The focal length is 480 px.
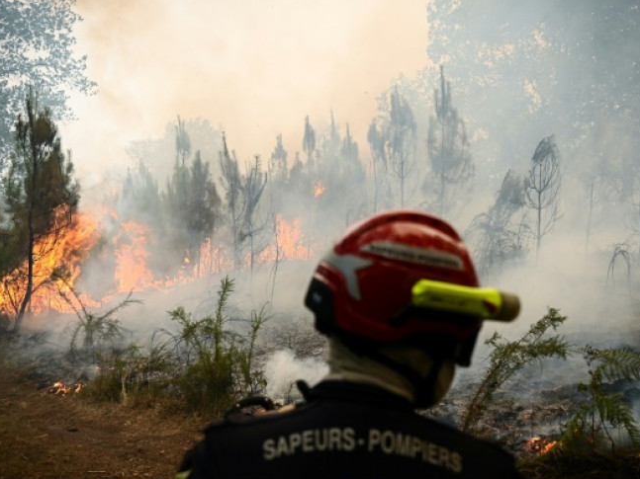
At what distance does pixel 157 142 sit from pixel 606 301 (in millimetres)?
73252

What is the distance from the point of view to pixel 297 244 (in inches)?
1185

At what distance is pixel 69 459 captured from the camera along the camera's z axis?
17.7ft

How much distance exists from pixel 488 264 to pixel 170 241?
1599cm

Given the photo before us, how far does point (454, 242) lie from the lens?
161cm

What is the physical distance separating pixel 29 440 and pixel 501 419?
6440mm

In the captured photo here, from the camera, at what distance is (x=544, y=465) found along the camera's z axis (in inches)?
170

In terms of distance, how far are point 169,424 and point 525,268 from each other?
1658 cm

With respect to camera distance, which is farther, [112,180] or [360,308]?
[112,180]

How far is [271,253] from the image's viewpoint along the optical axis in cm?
2908

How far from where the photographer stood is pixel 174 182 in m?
28.6

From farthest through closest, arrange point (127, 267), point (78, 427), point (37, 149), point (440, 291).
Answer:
point (127, 267), point (37, 149), point (78, 427), point (440, 291)

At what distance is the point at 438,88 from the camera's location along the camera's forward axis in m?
48.5

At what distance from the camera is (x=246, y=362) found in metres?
7.18

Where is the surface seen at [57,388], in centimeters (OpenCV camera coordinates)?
(-483, 278, 941)

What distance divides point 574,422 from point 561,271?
59.8 feet

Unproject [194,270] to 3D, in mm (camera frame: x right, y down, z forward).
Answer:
(-6897, 1709, 27536)

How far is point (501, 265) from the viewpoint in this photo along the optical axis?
19.6 meters

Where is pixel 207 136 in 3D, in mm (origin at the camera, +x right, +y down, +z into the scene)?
(-15123, -14030, 67438)

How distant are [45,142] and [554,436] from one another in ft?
46.4

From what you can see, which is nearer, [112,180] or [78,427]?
[78,427]

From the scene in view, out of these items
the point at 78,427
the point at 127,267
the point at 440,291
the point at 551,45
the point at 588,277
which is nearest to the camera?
the point at 440,291

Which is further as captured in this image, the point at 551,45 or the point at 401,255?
the point at 551,45
